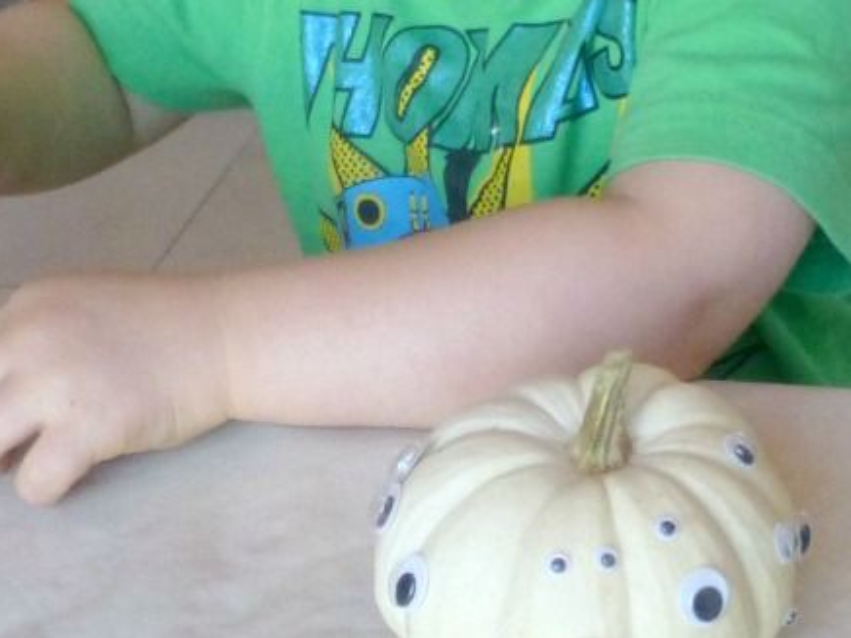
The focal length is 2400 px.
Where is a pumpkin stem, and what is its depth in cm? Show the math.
Pixel: (606, 418)
Edge pixels: (594, 471), (619, 350)
Size in the image = √((619 - 594)² + (471 - 350)²) = 124 px
True size ≈ 3.0 cm
Distance = focal length × true size / size in the image = 2400 × 3.0 / 124 = 58.1 cm
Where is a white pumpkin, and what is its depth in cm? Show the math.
Pixel: (590, 553)
Edge pixels: (375, 572), (809, 529)
Size in the image = √((809 - 375)² + (572 - 529)²) = 436 px
True size ≈ 10.3 cm
Distance = focal length × true size / size in the image = 2400 × 10.3 / 436 = 56.7 cm
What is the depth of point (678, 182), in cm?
68.0
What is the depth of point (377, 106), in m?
0.849
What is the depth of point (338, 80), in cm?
86.2
